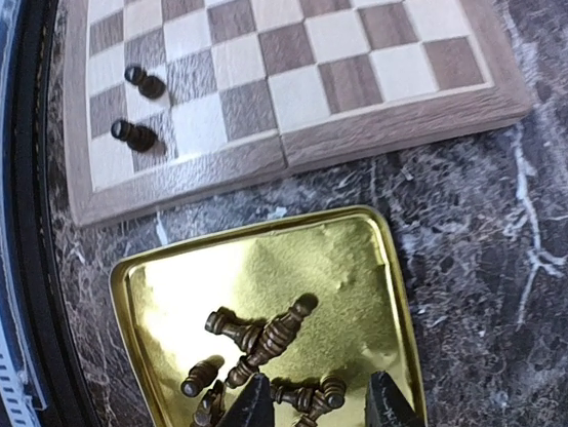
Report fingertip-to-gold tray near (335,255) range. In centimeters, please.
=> 11.0 centimeters.
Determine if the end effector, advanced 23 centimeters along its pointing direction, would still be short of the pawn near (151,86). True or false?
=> False.
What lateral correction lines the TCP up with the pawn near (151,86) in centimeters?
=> Left: 9.7 centimeters.
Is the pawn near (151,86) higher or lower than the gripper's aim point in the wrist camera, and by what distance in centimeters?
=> Up: 7.4 centimeters.
